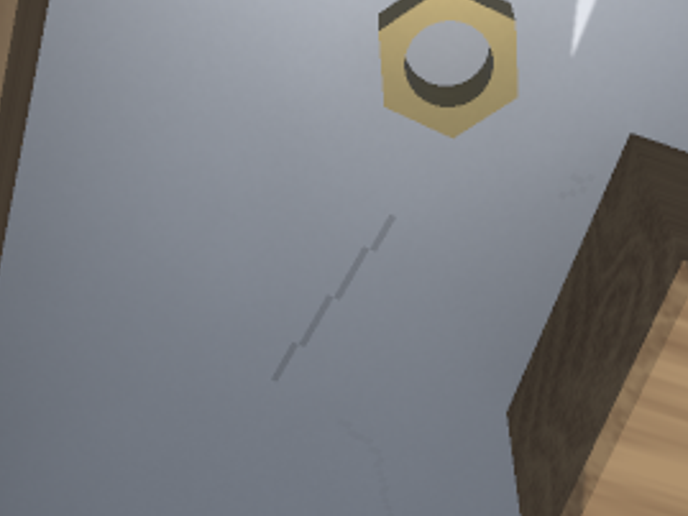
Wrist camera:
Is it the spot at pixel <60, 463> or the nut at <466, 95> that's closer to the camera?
nut at <466, 95>
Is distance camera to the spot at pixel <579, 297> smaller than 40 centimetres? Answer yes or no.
yes
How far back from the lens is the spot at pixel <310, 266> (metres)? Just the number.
0.164
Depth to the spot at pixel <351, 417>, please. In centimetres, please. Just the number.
17.1
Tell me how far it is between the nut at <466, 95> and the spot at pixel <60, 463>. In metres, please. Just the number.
0.064
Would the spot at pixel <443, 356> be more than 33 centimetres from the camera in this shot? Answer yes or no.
no
